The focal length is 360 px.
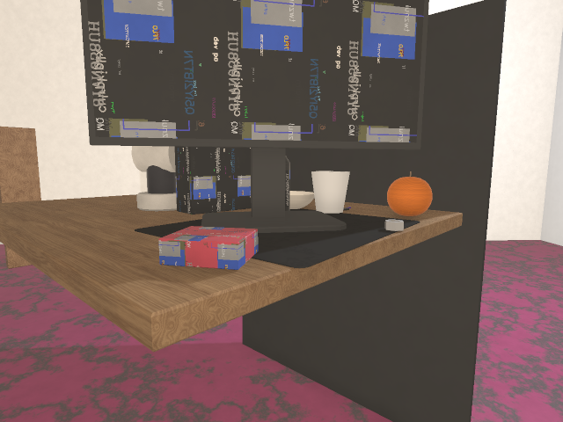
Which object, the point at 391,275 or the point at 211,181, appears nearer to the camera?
the point at 211,181

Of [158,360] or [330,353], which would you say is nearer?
[330,353]

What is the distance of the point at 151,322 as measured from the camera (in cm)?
24.3

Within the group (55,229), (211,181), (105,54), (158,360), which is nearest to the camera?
(105,54)

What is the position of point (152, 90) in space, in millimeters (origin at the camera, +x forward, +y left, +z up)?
(528, 191, 179)

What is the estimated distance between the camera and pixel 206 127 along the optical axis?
0.55 meters

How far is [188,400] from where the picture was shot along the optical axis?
1184 mm

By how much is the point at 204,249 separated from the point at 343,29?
43.6cm

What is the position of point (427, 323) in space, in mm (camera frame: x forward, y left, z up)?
(989, -406, -313)

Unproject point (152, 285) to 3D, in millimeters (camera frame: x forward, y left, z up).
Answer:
(300, 108, -62)

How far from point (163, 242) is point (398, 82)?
472mm

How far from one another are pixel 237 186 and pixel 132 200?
14.43 inches

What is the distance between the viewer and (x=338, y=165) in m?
1.14

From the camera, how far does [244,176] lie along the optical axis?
2.556 ft

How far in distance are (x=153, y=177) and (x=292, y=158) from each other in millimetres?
603

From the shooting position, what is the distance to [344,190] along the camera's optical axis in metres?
0.72

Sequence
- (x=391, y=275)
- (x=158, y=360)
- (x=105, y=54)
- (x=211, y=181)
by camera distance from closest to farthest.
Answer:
(x=105, y=54) < (x=211, y=181) < (x=391, y=275) < (x=158, y=360)

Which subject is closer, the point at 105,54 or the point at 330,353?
the point at 105,54

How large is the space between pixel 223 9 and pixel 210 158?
27.5 centimetres

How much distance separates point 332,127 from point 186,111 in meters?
0.23

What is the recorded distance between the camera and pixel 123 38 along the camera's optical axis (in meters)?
0.51

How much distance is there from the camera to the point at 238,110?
55.6 centimetres

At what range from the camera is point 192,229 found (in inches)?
15.54
